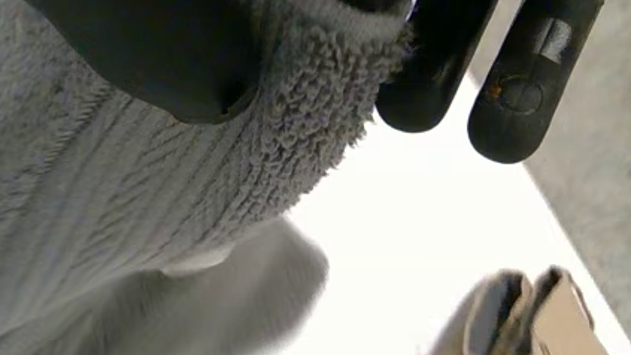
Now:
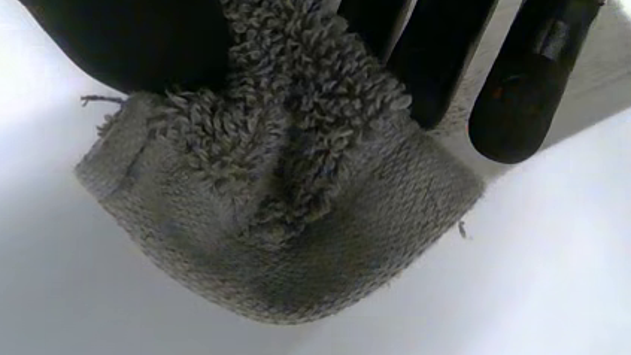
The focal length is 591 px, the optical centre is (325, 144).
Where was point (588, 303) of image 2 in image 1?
[353, 347]
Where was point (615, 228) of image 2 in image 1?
[376, 302]
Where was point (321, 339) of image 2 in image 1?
[191, 354]
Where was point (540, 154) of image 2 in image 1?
[333, 252]
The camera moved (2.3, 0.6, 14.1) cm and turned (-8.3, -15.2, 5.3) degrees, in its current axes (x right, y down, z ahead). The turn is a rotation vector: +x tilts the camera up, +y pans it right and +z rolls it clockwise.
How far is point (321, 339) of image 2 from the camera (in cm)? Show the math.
In image 1: (191, 354)
Lens distortion: small
With the camera's turn undone = (191, 354) rotated by (8.3, 15.2, -5.3) degrees = (367, 262)
Parallax in y = 262 - 339 = -77 px
Pixels from centre = 262 - 144 = 118 px
Depth = (focal length × move down - pixels from centre × move ahead) / parallax = (591 × 0.6 - 118 × 14.1) / (-77) = (354.6 - 1663.8) / (-77) = -1309.2 / (-77) = 17.0 cm
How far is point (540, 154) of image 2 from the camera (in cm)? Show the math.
In image 1: (333, 252)
Lens distortion: small
With the camera's turn undone = (333, 252) rotated by (8.3, 15.2, -5.3) degrees = (499, 159)
Parallax in x = 499 - 540 = -41 px
Pixels from centre = 499 - 325 = 174 px
Depth = (focal length × move right - pixels from centre × move ahead) / parallax = (591 × 2.3 - 174 × 14.1) / (-41) = (1359.3 - 2453.4) / (-41) = -1094.1 / (-41) = 26.7 cm
